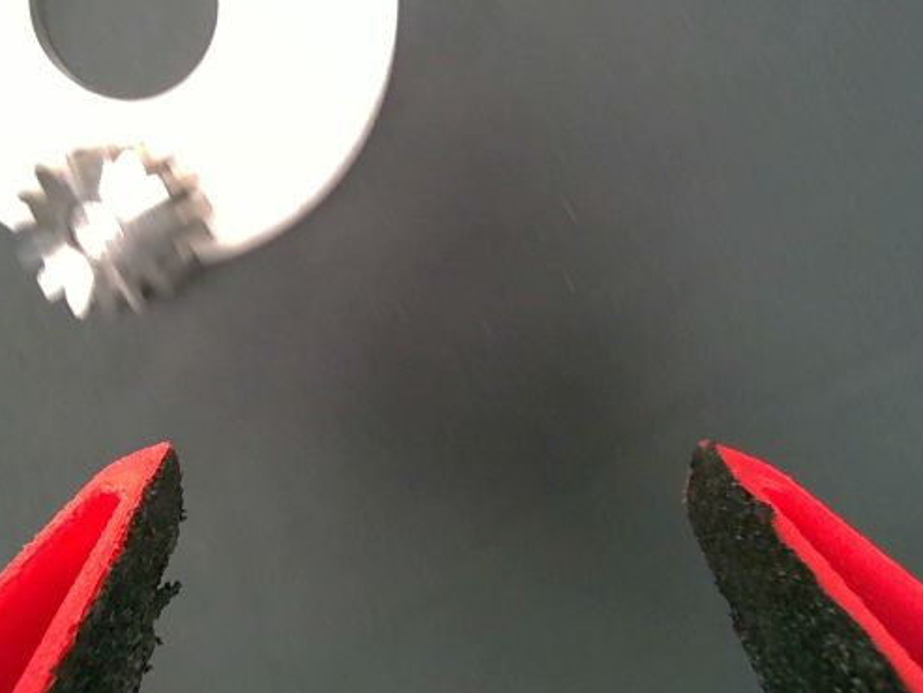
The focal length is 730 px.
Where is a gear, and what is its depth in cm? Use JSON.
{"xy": [111, 242], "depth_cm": 17.1}
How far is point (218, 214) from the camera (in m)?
0.198
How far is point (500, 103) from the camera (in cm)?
19.3
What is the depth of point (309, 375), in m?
0.219
